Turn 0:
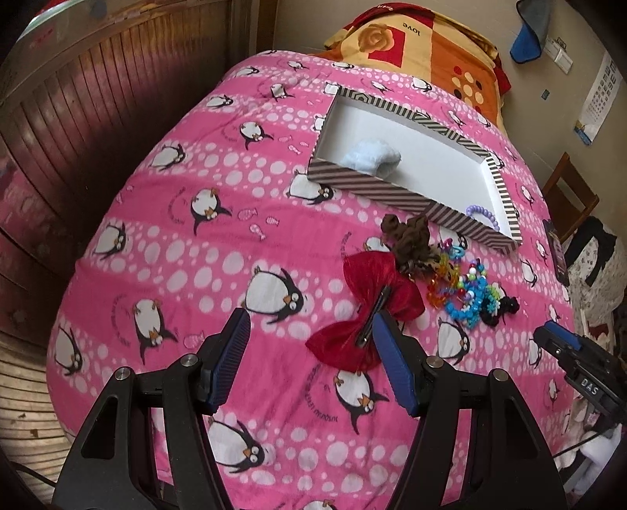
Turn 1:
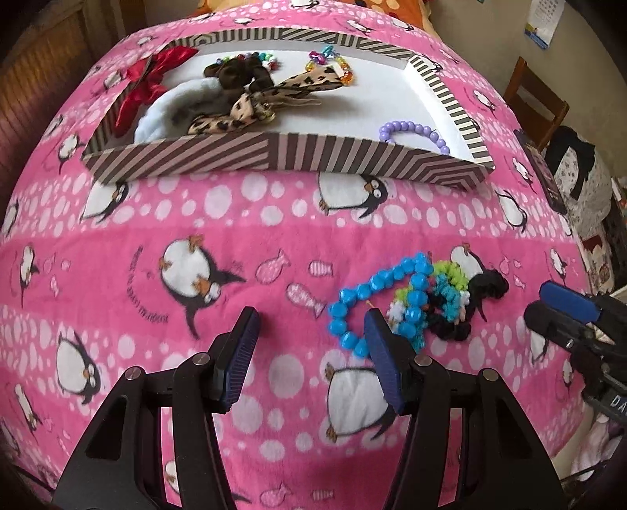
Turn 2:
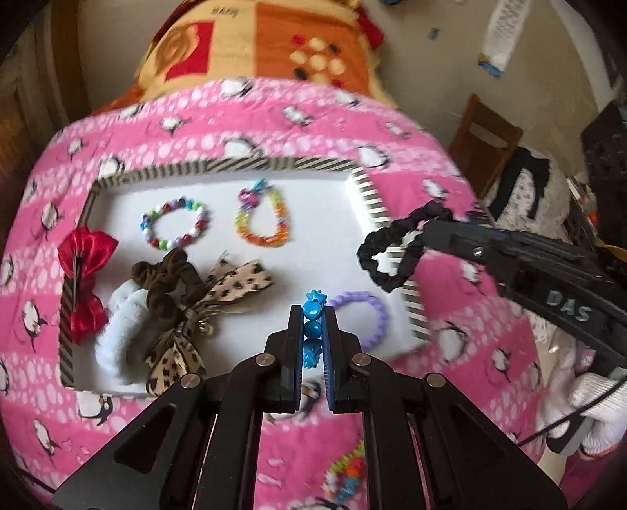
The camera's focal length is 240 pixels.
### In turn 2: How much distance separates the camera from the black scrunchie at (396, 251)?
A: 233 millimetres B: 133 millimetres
A

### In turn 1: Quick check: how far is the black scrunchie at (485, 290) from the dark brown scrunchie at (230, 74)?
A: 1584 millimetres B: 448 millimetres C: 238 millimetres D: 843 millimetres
C

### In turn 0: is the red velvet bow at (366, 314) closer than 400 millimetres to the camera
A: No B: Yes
B

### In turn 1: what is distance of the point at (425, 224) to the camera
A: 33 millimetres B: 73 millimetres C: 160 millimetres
C

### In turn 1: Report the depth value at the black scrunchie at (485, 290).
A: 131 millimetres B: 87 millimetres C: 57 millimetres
A

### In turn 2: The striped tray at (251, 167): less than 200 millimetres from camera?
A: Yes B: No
B

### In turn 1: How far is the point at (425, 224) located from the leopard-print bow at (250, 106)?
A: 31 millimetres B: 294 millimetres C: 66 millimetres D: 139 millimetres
D

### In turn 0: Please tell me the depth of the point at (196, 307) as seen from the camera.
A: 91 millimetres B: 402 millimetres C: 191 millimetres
C

